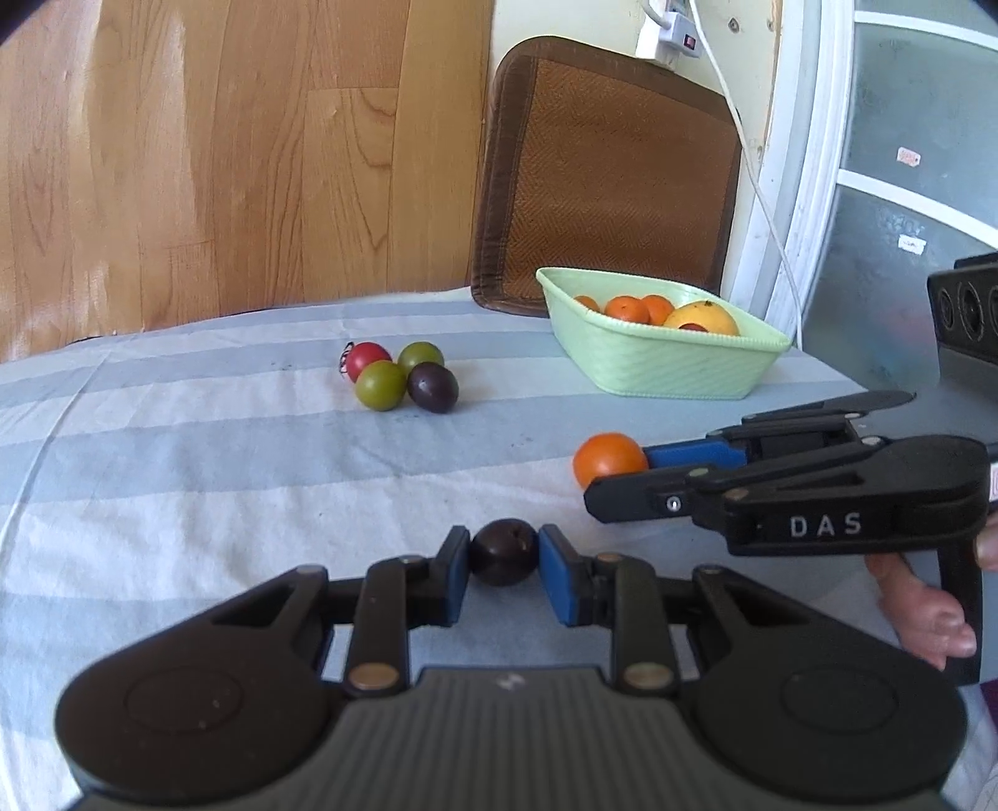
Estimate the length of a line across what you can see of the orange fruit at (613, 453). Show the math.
Actual size ≈ 2.9 cm
Edge pixels: (572, 467), (639, 446)
Apparent size = √((639 − 572)² + (467 − 446)²) = 70 px
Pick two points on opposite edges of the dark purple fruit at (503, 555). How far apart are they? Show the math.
Actual size ≈ 2.2 cm
Edge pixels: (503, 518), (503, 586)
Apparent size = 586 − 518 = 68 px
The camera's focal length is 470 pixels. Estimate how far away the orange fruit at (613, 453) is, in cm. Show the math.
Depth = focal length × actual size / apparent size = 470 × 2.9 / 70 = 19.5 cm
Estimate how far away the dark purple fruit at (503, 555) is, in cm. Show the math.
Depth = focal length × actual size / apparent size = 470 × 2.2 / 68 = 15.2 cm
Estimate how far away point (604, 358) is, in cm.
29.0
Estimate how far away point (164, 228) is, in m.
0.326
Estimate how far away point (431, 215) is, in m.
0.440
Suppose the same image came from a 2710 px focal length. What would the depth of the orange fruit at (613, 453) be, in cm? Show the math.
Depth = focal length × actual size / apparent size = 2710 × 2.9 / 70 = 112.3 cm
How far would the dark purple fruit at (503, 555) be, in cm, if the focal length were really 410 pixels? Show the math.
Depth = focal length × actual size / apparent size = 410 × 2.2 / 68 = 13.3 cm
